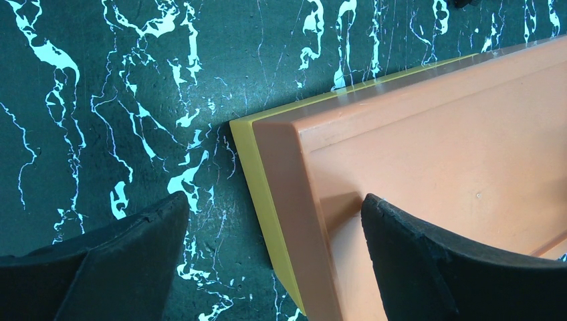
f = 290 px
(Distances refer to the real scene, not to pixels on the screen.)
**Question:** dist the spot at pixel (493, 136) to the spot at pixel (49, 95)? Don't use digits.
**Answer:** thirty-one centimetres

**Question:** Range to the spot at pixel (151, 271)? Don't use digits.
**Answer:** ten centimetres

**Question:** Does the spot at pixel (49, 95) appear deeper in the image than the spot at pixel (285, 303)? Write 1 for yes and 0 for no.
**Answer:** 0

**Question:** If I drew a straight line from the spot at pixel (285, 303) to the spot at pixel (225, 15), how long would it be? Don't use digits.
**Answer:** twenty-nine centimetres

**Question:** how far away is the spot at pixel (493, 136) from the camera in this shot
Don't use digits.
**Answer:** eighteen centimetres

**Question:** Quick one: depth of the spot at pixel (514, 242)? Don't use digits.
**Answer:** twenty centimetres

**Question:** Distance of the spot at pixel (57, 192) from the lens? Don't use digits.
**Answer:** twenty-two centimetres

